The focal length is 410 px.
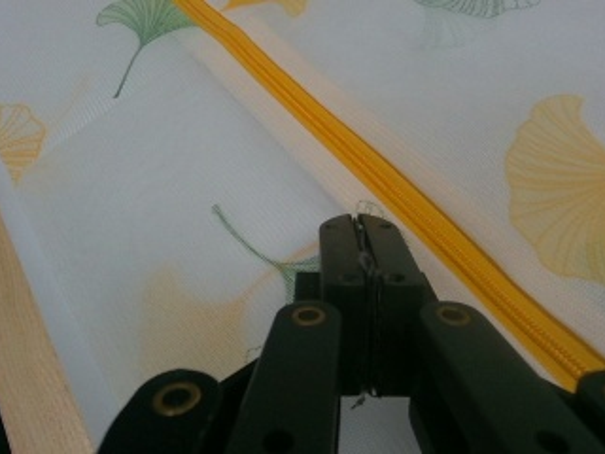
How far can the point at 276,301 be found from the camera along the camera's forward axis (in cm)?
11.2

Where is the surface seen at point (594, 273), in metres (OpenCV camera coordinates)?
(0.072, 0.011, 0.097)

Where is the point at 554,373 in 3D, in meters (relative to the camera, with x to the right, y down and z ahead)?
(0.058, 0.033, 0.091)

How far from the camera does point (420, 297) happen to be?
0.07 m

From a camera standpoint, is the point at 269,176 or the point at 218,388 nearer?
the point at 218,388

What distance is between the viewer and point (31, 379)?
0.458 ft

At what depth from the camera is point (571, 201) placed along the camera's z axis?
0.11m

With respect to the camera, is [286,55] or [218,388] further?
[286,55]

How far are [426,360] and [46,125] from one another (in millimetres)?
160

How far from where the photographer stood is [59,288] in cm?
12.9

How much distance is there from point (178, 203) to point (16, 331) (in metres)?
0.08

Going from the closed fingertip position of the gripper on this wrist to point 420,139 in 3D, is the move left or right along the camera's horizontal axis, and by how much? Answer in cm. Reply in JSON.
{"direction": "right", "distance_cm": 2.2}

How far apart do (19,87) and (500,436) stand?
201 millimetres

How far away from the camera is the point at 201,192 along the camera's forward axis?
0.13 meters

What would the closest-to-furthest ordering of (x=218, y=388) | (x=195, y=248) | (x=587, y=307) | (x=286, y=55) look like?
(x=218, y=388) → (x=587, y=307) → (x=195, y=248) → (x=286, y=55)

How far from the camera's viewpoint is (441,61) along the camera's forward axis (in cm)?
13.6

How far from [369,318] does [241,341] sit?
0.05 m

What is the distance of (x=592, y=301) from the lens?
95mm

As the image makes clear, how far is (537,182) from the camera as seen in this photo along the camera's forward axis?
0.360 feet

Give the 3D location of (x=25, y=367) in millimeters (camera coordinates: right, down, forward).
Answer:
(-93, 47, 142)

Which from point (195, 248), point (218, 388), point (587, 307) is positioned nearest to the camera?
point (218, 388)

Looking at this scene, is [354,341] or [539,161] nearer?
[354,341]

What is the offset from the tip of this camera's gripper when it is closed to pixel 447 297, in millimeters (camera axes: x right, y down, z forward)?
(23, 11, -10)

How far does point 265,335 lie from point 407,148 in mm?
69

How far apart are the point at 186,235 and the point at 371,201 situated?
5.7 cm

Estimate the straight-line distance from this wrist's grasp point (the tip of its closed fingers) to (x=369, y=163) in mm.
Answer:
29

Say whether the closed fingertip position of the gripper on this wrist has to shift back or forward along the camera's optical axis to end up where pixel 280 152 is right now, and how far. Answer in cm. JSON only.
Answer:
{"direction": "forward", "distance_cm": 2.1}
